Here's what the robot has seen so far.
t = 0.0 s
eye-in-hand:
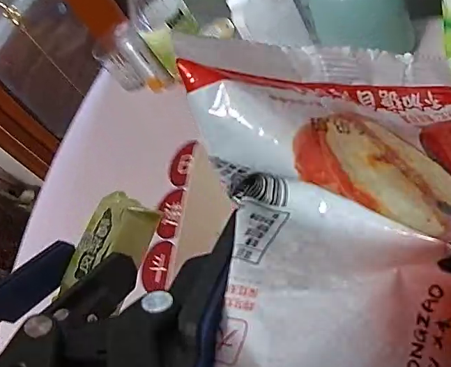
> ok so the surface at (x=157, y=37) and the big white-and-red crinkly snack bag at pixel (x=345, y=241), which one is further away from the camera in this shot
the surface at (x=157, y=37)
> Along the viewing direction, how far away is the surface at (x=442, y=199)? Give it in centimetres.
9.3 centimetres
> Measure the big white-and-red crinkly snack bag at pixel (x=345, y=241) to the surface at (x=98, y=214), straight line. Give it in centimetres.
14.7 centimetres
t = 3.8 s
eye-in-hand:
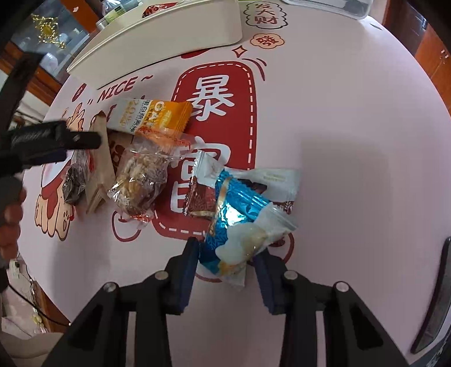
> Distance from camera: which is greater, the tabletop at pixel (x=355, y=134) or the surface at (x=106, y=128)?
the surface at (x=106, y=128)
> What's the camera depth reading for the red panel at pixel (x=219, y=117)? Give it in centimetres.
16.0 centimetres
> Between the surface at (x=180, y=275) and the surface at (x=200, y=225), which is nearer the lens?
the surface at (x=180, y=275)
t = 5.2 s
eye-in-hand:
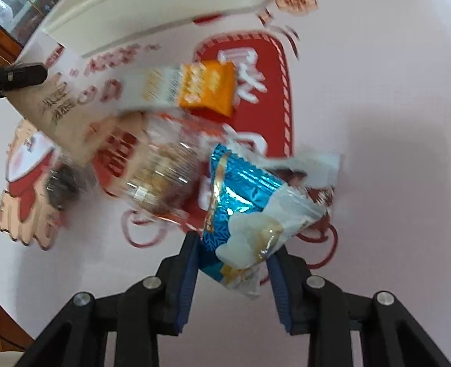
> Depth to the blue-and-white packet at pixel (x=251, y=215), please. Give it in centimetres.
9.0 centimetres
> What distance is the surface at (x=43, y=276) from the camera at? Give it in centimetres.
20.6 centimetres
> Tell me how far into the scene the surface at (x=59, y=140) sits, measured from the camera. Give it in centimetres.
15.3 centimetres
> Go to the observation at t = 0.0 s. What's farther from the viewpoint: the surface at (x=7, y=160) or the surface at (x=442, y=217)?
the surface at (x=7, y=160)
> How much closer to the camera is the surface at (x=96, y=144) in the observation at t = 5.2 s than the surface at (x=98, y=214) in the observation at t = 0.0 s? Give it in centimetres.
3.1 centimetres
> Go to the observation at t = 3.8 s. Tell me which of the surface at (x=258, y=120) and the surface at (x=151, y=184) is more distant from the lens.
the surface at (x=258, y=120)
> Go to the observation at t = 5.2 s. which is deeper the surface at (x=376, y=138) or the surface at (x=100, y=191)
the surface at (x=100, y=191)
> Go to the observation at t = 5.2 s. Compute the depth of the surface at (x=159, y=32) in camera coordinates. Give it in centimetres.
24.8 centimetres
